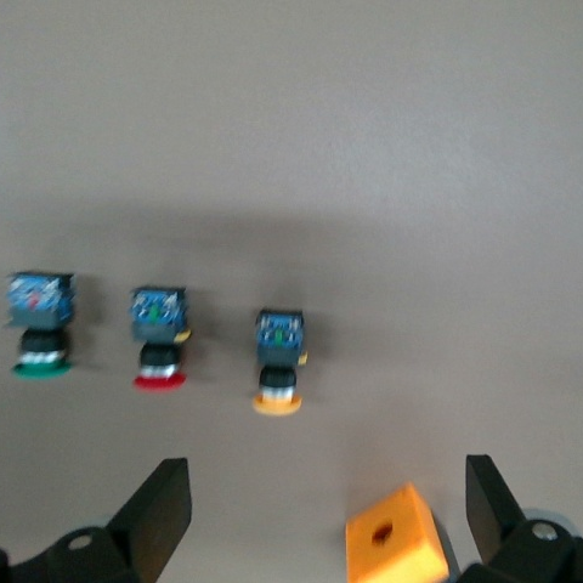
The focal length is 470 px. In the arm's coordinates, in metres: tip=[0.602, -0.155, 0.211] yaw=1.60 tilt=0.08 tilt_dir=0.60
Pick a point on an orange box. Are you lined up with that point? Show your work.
Orange box: at (392, 539)
Going straight down, the gripper lands at: (331, 318)
Offset right in the image ≈ 0.045 m
Offset up in the image ≈ -0.169 m
Image right, in the arm's axes = (cos(yaw), sin(yaw)) = (cos(1.60), sin(1.60)) = (-0.029, 1.000)
Image up, in the arm's axes = (-sin(yaw), cos(yaw)) = (-1.000, -0.029)
Move = offset right * image right + offset up * image up = 0.045 * (-0.029, 1.000) + (-0.169) * (-1.000, -0.029) = (0.168, 0.050) m
Goal = tip + move = (0.602, -0.155) + (0.168, 0.050) = (0.770, -0.105) m
Distance to move = sqrt(0.168^2 + 0.050^2) = 0.175 m
Lined up (within 0.02 m)? 0.175 >= 0.02, so no
